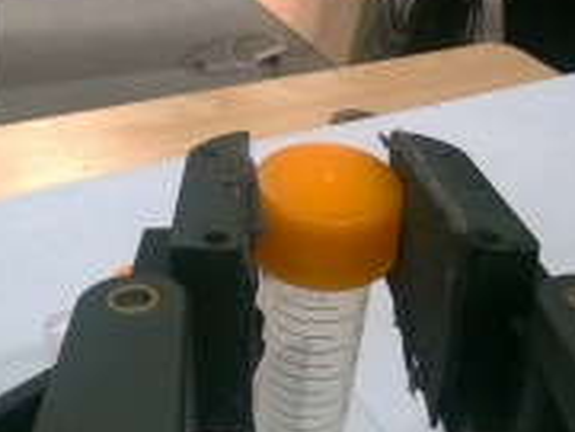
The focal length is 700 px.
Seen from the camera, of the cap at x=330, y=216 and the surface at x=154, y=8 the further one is the surface at x=154, y=8.
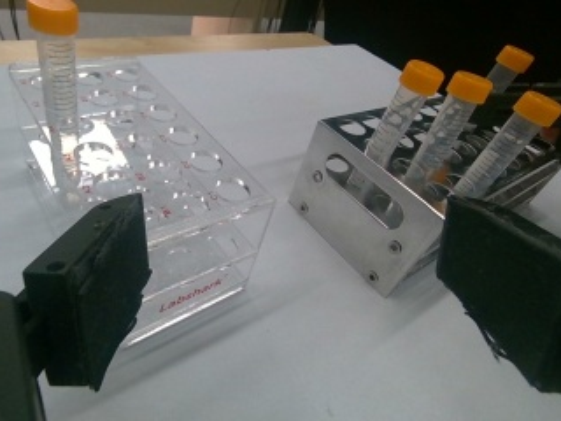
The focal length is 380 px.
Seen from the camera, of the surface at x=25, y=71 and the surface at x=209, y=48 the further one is the surface at x=209, y=48.
